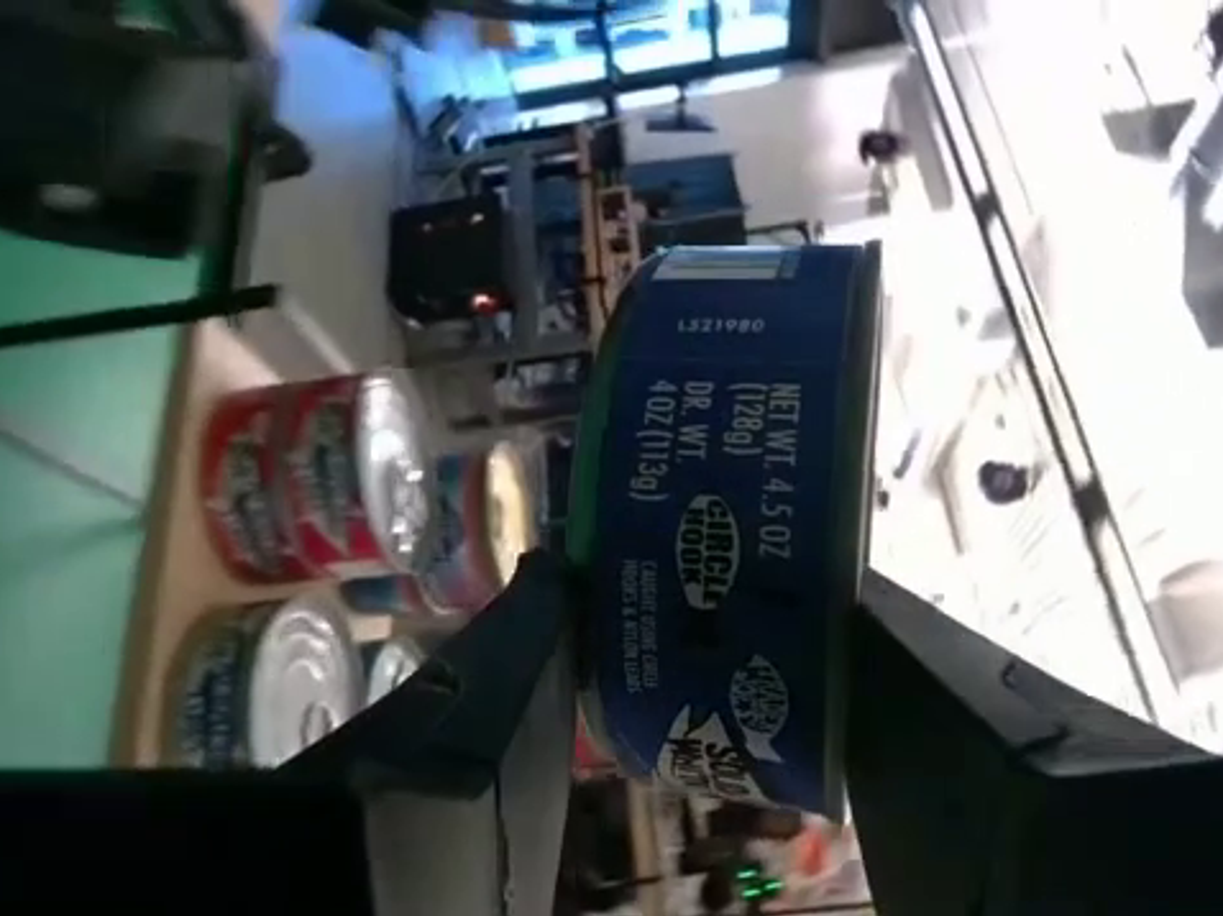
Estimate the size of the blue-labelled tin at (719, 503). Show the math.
Actual size ≈ 6.9 cm
Endpoints: (698, 789), (739, 248)
Size in the image = √((739 - 698)² + (789 - 248)²) = 543 px
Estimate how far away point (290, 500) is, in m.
0.303
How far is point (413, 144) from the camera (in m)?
3.877
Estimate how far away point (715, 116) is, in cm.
458.4
